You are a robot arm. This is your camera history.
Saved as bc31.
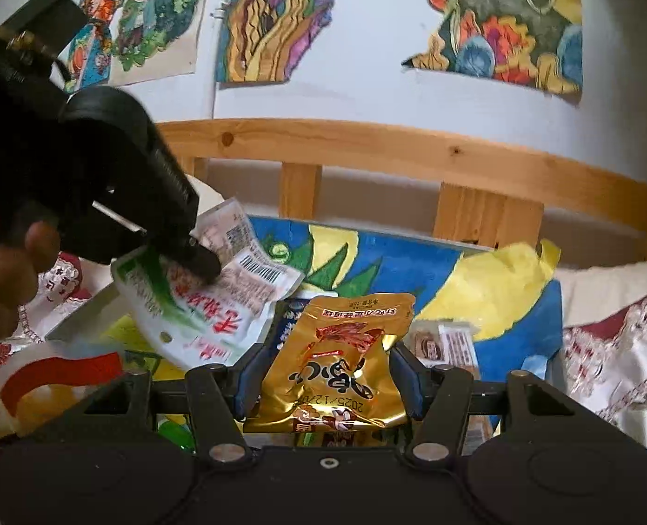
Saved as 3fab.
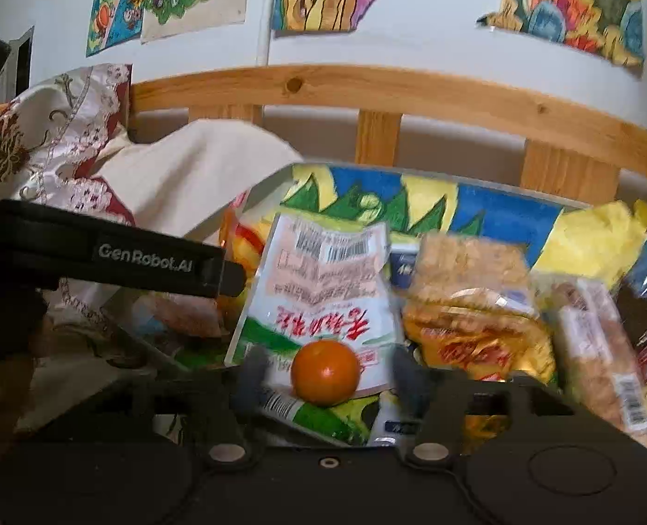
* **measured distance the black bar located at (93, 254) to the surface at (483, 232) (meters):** 0.28
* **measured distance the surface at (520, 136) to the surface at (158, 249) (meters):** 0.35
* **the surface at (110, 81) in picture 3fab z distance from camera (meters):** 0.42
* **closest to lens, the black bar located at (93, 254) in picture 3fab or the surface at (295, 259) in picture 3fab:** black bar located at (93, 254) in picture 3fab
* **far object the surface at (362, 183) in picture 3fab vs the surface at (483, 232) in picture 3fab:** surface at (362, 183) in picture 3fab
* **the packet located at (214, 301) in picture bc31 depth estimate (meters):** 0.21
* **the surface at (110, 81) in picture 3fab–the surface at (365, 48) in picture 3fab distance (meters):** 0.40
